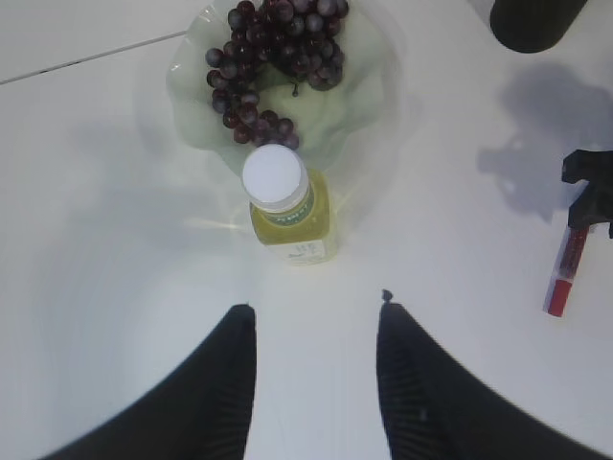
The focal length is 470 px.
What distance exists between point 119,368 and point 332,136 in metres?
0.321

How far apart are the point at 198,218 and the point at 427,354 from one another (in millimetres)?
434

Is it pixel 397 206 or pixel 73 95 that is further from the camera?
pixel 73 95

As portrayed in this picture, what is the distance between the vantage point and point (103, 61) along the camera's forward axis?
562 mm

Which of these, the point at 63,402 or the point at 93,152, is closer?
the point at 63,402

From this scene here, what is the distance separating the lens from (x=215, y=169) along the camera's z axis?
51.3 centimetres

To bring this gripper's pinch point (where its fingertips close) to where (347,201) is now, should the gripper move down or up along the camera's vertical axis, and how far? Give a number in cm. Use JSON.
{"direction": "up", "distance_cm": 4.5}

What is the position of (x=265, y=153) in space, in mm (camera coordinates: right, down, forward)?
(-25, -37, 289)

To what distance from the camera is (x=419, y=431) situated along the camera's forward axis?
0.269 ft

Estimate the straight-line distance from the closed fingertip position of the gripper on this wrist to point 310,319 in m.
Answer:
0.351

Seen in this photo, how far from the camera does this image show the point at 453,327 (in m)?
0.447

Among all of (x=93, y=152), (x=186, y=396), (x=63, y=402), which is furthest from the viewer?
(x=93, y=152)

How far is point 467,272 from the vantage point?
45.7 centimetres

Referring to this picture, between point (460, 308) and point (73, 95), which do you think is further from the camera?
point (73, 95)

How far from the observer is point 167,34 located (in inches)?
22.08

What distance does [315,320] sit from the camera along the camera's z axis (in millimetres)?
463

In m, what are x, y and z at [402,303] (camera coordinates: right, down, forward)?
(0.093, 0.086, 0.458)

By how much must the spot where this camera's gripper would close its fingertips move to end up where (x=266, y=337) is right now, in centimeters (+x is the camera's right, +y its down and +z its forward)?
(-4.2, 9.0, 34.4)

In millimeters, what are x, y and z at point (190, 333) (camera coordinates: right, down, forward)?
(-118, 120, 475)

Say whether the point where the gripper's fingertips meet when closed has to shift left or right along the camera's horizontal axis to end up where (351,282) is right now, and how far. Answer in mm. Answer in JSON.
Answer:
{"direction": "right", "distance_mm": 41}

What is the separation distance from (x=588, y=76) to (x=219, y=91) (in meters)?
0.383

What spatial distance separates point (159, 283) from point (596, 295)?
424 mm

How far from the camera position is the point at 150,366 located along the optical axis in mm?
472

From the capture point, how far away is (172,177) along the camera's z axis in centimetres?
51.7

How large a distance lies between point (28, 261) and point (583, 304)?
56.3cm

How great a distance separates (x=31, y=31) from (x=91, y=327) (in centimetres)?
37.3

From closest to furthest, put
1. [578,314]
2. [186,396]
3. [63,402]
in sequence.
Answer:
[186,396] < [578,314] < [63,402]
